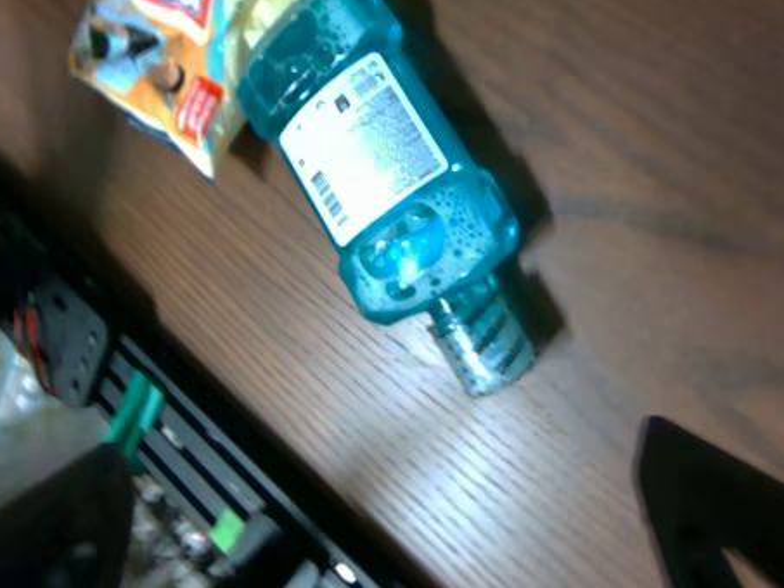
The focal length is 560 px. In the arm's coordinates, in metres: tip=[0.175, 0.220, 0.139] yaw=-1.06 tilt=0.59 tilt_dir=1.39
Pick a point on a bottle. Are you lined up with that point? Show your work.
Bottle: pixel (417, 222)
Where the gripper would land: (527, 351)
Error right in the image ≈ -0.038 m
Error up in the image ≈ 0.047 m
Image right, in the arm's axes = (cos(yaw), sin(yaw)) = (cos(-1.06), sin(-1.06)) = (0.489, -0.872)
Image up, in the arm's axes = (-sin(yaw), cos(yaw)) = (0.872, 0.489)
Move = error right · image right + error up · image up = -0.038 · (0.489, -0.872) + 0.047 · (0.872, 0.489) = (0.022, 0.056) m
New position = tip + move = (0.175, 0.220) + (0.022, 0.056) = (0.197, 0.276) m
Distance to move = √(0.022² + 0.056²) = 0.060 m
Lined up (within 0.02 m)? 0.060 ≥ 0.02, so no
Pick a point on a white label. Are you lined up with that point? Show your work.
White label: pixel (360, 147)
Where the gripper would land: (527, 351)
Error right in the image ≈ -0.063 m
Error up in the image ≈ 0.076 m
Image right, in the arm's axes = (cos(yaw), sin(yaw)) = (cos(-1.06), sin(-1.06)) = (0.489, -0.872)
Image up, in the arm's axes = (-sin(yaw), cos(yaw)) = (0.872, 0.489)
Move = error right · image right + error up · image up = -0.063 · (0.489, -0.872) + 0.076 · (0.872, 0.489) = (0.035, 0.092) m
New position = tip + move = (0.175, 0.220) + (0.035, 0.092) = (0.210, 0.312) m
Distance to move = √(0.035² + 0.092²) = 0.098 m
Lined up (within 0.02 m)? 0.098 ≥ 0.02, so no
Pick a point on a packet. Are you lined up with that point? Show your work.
Packet: pixel (179, 18)
Where the gripper would land: (527, 351)
Error right in the image ≈ -0.170 m
Error up in the image ≈ 0.147 m
Image right, in the arm's axes = (cos(yaw), sin(yaw)) = (cos(-1.06), sin(-1.06)) = (0.489, -0.872)
Image up, in the arm's axes = (-sin(yaw), cos(yaw)) = (0.872, 0.489)
Move = error right · image right + error up · image up = -0.170 · (0.489, -0.872) + 0.147 · (0.872, 0.489) = (0.045, 0.220) m
New position = tip + move = (0.175, 0.220) + (0.045, 0.220) = (0.220, 0.440) m
Distance to move = √(0.045² + 0.220²) = 0.225 m
Lined up (within 0.02 m)? 0.225 ≥ 0.02, so no
